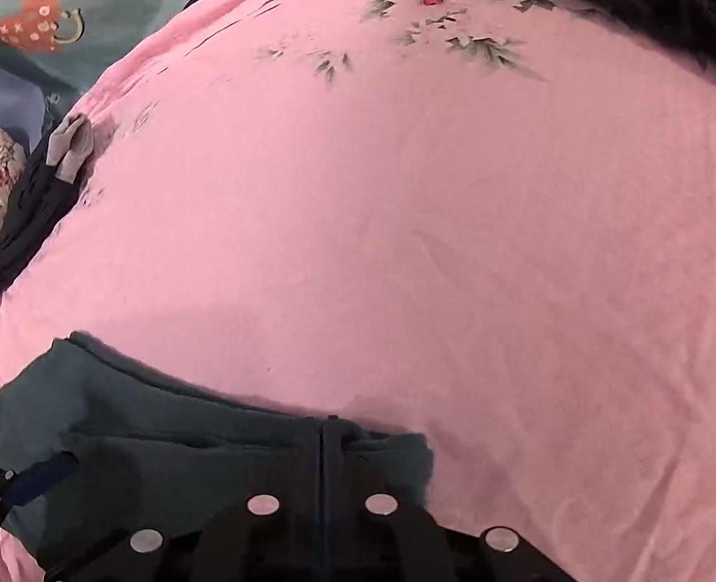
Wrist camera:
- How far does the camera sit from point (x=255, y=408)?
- About 15.4 centimetres.
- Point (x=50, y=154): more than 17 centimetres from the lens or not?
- Yes.
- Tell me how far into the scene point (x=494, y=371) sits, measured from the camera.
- About 12.4 centimetres.
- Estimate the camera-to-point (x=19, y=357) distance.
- About 28.8 centimetres.
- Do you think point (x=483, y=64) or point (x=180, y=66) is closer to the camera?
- Point (x=483, y=64).
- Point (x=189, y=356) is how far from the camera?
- About 18.1 centimetres.
